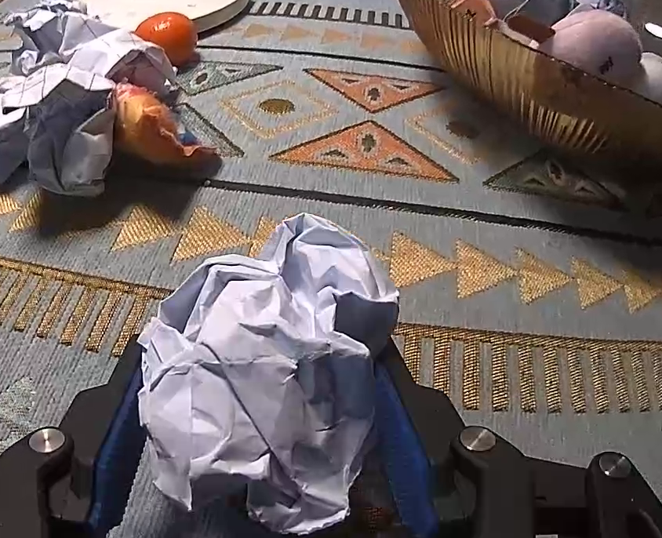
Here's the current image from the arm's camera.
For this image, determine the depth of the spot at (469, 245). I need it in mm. Approximately 193 millimetres.
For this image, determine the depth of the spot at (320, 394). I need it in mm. The depth is 95 millimetres.
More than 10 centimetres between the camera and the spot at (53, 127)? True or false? true
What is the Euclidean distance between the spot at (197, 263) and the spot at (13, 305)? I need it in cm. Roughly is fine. Looks like 7 centimetres.
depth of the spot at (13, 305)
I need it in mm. I'd say 154 millimetres.
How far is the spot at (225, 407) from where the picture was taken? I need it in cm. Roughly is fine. 9 centimetres or so.
